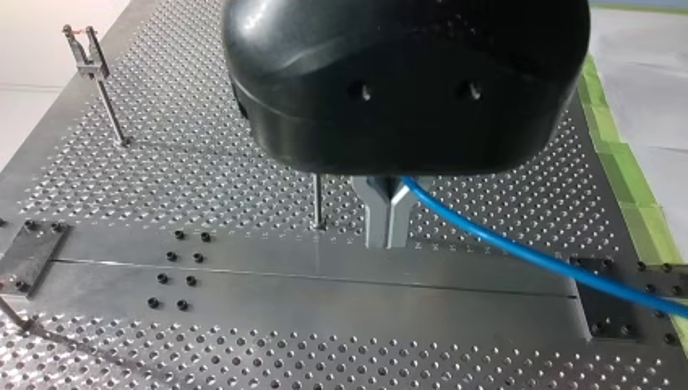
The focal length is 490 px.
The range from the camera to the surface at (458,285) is 0.541 meters.
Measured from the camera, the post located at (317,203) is 0.565 meters away.
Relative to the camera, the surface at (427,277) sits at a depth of 0.546 meters.
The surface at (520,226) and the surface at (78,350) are 0.497 meters apart.
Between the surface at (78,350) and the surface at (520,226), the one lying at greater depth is the surface at (520,226).
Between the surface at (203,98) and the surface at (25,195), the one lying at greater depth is the surface at (203,98).
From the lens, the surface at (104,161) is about 0.653 meters away.
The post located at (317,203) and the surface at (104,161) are 0.304 meters apart.
